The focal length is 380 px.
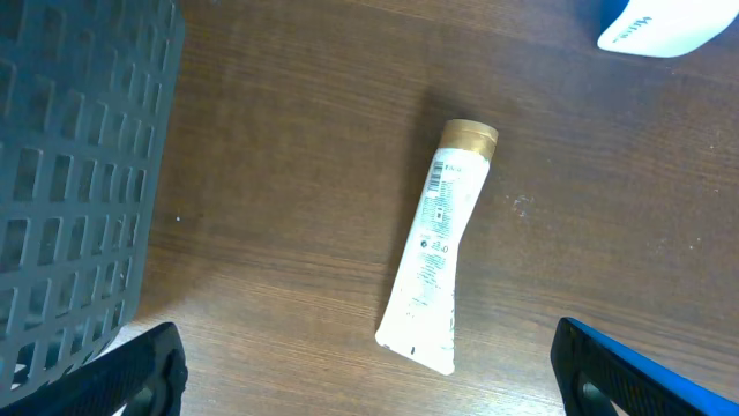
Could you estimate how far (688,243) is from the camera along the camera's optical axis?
1.188 feet

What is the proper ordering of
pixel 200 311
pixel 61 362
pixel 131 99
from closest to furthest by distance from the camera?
pixel 61 362
pixel 131 99
pixel 200 311

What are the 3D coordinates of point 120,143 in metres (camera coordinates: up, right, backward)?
(0.047, -0.180, -0.268)

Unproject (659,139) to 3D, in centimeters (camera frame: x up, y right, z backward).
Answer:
(6.8, 28.3, -36.3)

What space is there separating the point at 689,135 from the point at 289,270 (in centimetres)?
41.1

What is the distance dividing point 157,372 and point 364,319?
0.914 ft

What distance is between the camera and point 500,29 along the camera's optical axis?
361 millimetres

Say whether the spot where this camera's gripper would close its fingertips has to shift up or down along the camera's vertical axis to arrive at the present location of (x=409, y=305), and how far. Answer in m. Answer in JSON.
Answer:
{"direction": "down", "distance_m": 0.051}

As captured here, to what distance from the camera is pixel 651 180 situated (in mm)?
362

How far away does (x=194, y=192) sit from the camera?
1.157 feet

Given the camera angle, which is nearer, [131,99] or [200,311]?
[131,99]

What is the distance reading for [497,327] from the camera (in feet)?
1.173

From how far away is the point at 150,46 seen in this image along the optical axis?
288mm

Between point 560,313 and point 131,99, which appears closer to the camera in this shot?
point 131,99

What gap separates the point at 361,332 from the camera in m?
0.355

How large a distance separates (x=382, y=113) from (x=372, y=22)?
8.9 centimetres

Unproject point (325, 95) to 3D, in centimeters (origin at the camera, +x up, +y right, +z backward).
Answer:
(10.8, -4.3, -35.6)

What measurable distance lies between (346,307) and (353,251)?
0.054m

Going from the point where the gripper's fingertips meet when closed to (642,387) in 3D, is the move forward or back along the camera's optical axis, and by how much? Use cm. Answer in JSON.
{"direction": "back", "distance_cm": 3.2}

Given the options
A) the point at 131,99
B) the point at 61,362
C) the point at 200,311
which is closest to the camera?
the point at 61,362

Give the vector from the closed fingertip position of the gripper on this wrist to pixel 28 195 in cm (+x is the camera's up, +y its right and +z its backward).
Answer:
(4.0, -17.3, -9.3)

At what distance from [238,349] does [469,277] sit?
0.752 feet

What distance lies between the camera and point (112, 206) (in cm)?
27.0

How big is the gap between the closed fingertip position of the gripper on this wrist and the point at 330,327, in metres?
0.273

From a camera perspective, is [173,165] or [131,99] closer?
[131,99]

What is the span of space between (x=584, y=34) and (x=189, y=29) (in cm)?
38.2

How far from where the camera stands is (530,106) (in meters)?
0.361
